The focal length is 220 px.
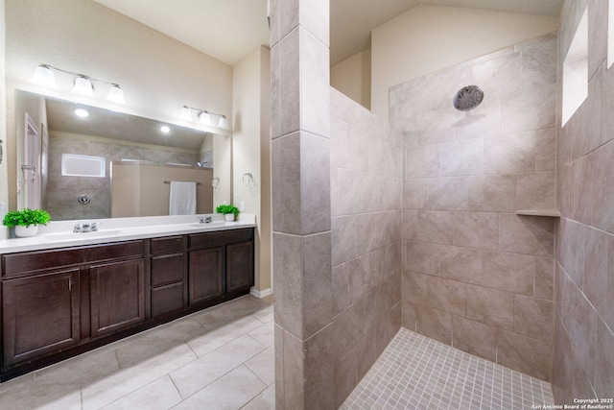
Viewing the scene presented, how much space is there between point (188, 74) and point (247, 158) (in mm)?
1233

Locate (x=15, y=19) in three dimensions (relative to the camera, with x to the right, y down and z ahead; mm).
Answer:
(-2329, -1481, 1796)

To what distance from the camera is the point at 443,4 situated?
1854mm

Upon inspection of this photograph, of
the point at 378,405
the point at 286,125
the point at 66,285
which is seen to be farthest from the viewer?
the point at 66,285

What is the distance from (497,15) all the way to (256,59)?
2393 mm

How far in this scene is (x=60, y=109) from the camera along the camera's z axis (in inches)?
80.6

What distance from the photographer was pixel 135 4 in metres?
2.17

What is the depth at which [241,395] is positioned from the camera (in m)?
1.40

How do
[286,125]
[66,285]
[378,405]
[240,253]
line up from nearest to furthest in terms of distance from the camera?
[286,125] < [378,405] < [66,285] < [240,253]

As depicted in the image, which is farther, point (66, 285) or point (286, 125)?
point (66, 285)

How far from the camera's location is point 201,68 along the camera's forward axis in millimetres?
2879

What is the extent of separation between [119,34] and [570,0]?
357cm

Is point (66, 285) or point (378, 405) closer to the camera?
point (378, 405)

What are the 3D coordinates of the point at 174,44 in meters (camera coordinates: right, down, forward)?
(-1.56, -1.88, 2.64)

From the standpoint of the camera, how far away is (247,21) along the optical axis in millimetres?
2363

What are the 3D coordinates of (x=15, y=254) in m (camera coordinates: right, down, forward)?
(-1.87, 0.32, 1.44)

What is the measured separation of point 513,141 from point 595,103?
0.80m

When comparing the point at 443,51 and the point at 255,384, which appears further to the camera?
the point at 443,51

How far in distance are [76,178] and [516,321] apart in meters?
3.85

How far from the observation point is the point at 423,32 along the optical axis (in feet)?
6.57

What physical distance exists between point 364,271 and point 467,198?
3.39ft

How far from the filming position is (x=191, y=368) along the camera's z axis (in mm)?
1608

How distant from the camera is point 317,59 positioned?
37.7 inches
